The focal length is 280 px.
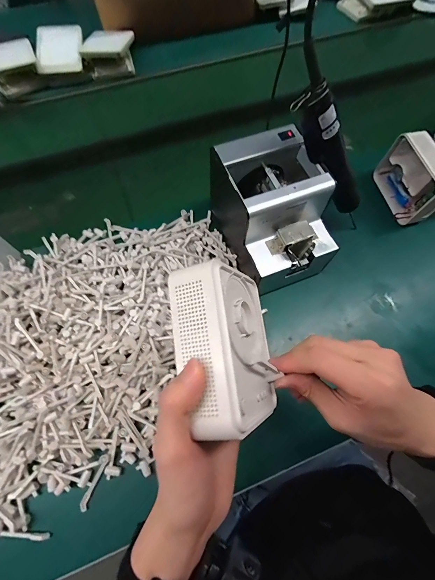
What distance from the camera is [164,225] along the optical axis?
0.48 meters

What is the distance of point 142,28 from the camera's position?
752mm

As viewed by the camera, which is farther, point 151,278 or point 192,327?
point 151,278

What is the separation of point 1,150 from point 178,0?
580 millimetres

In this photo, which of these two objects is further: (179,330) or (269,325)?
(269,325)

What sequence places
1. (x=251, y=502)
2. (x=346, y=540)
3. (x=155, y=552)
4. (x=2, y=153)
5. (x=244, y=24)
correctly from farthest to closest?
(x=244, y=24) > (x=2, y=153) > (x=251, y=502) > (x=346, y=540) > (x=155, y=552)

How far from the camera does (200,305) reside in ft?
0.65

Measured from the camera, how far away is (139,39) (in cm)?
76.9

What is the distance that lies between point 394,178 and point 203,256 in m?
0.37

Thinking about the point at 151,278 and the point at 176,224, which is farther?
the point at 176,224

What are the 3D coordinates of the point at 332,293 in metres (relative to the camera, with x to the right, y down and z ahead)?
(0.189, 0.005, 0.457)

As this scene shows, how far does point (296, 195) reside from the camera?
0.34m

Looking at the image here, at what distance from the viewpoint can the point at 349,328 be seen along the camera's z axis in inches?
16.98

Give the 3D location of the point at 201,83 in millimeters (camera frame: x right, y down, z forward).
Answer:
(-44, -580, 781)

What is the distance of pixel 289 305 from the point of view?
1.450 ft

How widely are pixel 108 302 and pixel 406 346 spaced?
45.0cm

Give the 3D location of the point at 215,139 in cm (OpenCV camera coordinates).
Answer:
(-0.3, -27.2, 50.3)

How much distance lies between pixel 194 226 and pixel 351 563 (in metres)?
0.50

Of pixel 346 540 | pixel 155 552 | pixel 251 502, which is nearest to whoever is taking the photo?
pixel 155 552

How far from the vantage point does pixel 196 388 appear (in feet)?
0.59

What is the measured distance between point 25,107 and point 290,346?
2.394 ft

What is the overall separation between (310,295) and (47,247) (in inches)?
17.15

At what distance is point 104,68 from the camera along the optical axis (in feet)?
2.11
